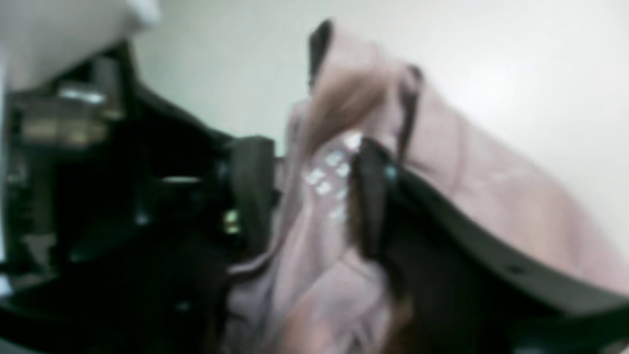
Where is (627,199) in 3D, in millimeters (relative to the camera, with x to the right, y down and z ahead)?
(153, 11, 129)

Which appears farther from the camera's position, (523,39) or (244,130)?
(244,130)

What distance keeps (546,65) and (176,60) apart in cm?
26.0

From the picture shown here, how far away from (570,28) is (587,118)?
48 millimetres

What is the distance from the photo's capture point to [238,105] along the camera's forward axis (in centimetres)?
20.6

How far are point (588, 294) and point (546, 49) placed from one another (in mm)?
148

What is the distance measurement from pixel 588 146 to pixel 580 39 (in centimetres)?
5.5

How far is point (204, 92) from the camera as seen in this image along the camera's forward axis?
0.217 m

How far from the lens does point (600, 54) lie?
0.132m

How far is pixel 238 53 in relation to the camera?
0.211 meters

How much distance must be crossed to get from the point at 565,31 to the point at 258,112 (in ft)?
0.608

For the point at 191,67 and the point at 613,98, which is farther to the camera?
the point at 191,67

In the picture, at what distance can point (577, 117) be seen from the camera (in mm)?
134

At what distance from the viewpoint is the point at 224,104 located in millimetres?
210

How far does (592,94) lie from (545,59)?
0.028m

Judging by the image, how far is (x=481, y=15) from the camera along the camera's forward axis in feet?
0.493

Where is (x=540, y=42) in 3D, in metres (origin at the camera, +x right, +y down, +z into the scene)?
(0.119, -0.071, 0.140)

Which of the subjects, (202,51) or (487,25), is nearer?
(487,25)

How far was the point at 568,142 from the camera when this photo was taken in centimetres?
13.5

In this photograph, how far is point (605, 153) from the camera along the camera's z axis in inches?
5.15

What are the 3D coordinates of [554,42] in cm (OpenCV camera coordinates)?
(12.5, -7.1, 13.9)
